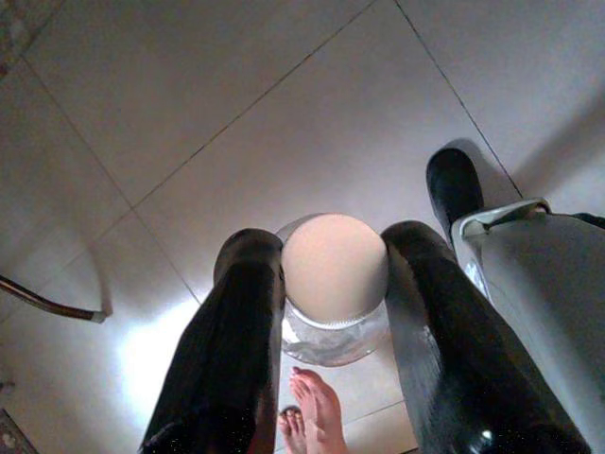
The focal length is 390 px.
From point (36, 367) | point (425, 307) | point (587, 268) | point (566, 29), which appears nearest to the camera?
point (425, 307)

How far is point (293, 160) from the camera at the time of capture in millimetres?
624

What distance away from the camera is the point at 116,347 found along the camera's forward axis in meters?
0.84

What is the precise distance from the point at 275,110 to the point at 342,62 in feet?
0.41

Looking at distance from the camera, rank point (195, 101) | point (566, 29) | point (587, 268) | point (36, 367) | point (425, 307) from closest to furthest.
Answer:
point (425, 307) < point (587, 268) < point (566, 29) < point (195, 101) < point (36, 367)

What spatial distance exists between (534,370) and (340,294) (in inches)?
1.53

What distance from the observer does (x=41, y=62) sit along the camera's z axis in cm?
70.0

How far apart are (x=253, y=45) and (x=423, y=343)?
61.6cm

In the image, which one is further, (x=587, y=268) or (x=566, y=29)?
(x=566, y=29)

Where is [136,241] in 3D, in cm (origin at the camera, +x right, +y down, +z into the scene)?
(-33.3, 3.1, 75.8)

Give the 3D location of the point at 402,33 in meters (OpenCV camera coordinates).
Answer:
(0.136, -0.272, 0.542)

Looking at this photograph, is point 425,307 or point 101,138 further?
point 101,138

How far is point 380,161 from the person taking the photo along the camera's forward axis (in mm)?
593

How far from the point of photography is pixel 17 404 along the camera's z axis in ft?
3.16

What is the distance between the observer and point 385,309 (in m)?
0.11

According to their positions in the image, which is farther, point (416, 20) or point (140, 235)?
point (140, 235)

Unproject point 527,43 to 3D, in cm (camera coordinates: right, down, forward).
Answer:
(29.5, -24.4, 51.2)

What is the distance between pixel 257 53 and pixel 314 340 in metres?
0.57

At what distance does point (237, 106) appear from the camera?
624mm

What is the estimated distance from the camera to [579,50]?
0.50 meters

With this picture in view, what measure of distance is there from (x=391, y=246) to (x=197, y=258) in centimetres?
67.7

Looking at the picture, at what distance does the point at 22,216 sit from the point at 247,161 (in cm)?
55.4

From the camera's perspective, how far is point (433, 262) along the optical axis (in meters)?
0.08
